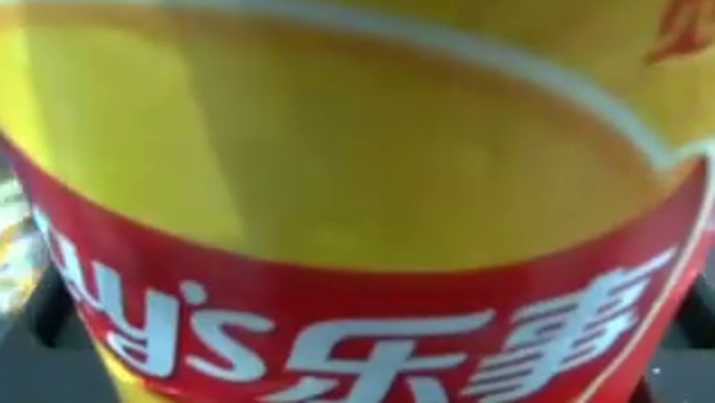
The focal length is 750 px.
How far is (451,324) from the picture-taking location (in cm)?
5.3

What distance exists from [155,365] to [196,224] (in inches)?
0.76

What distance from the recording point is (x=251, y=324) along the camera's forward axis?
0.174 ft

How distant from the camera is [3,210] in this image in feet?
1.768

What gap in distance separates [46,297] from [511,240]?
0.210ft

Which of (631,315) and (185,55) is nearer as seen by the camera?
(185,55)

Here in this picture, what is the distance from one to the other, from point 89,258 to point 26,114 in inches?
0.50

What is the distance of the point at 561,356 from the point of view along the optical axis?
0.060 meters

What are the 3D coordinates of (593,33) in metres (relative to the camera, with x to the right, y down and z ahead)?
(0.012, -0.009, 0.039)

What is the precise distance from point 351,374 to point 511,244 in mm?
17

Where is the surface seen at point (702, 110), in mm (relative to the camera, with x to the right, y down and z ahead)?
(21, -6, 45)

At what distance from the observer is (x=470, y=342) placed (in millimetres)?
55

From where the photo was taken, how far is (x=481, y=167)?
0.044m

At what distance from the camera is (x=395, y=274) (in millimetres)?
49

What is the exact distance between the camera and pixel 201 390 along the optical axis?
61mm

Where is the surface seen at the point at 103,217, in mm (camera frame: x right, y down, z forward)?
(-17, 1, 49)

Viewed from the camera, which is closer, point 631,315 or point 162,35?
point 162,35

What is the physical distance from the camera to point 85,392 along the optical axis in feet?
0.260

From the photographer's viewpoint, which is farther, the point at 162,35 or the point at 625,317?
the point at 625,317
